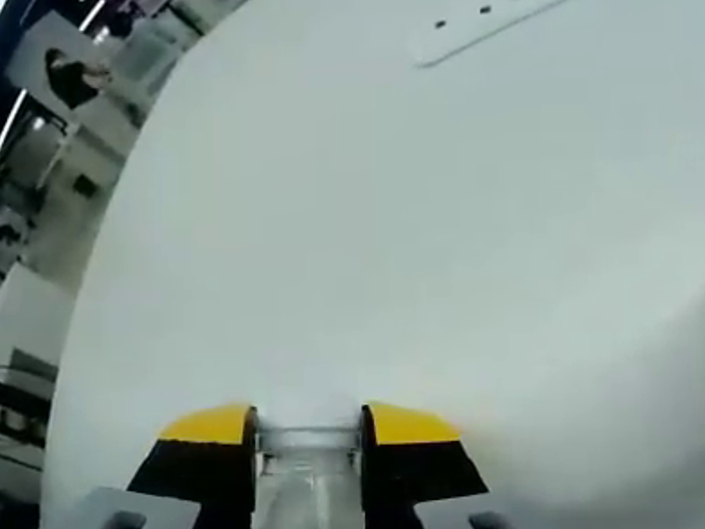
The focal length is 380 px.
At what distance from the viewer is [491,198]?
146 mm

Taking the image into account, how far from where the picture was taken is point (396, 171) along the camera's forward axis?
0.599 ft

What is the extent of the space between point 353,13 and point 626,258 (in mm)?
315

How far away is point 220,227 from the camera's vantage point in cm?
25.3

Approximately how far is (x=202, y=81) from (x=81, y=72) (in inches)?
117.79

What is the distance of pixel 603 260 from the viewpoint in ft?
0.362

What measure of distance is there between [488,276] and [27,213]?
529.8 centimetres

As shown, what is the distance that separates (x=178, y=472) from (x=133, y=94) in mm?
3220

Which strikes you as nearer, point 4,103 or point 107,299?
point 107,299

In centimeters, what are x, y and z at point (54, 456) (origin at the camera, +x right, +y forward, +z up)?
(-28.7, 25.9, -20.5)

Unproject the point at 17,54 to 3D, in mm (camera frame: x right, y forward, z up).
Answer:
(-3933, 2660, 2471)

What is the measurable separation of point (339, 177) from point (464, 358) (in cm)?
12.2

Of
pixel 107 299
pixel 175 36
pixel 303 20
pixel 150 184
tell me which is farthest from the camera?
pixel 175 36

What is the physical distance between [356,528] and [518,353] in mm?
83

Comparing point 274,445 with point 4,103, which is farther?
point 4,103

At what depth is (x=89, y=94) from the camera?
7.938ft

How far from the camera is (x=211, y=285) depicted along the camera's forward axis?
227 millimetres

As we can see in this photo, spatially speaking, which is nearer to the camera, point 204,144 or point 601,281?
point 601,281

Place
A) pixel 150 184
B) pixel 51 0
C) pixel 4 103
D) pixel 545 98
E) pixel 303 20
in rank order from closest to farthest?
pixel 545 98, pixel 303 20, pixel 150 184, pixel 51 0, pixel 4 103

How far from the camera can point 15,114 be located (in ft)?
9.341

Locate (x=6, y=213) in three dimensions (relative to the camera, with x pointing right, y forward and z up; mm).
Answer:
(-4275, 3245, 552)

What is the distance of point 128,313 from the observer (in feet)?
0.919

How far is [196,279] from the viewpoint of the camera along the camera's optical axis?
0.241 m
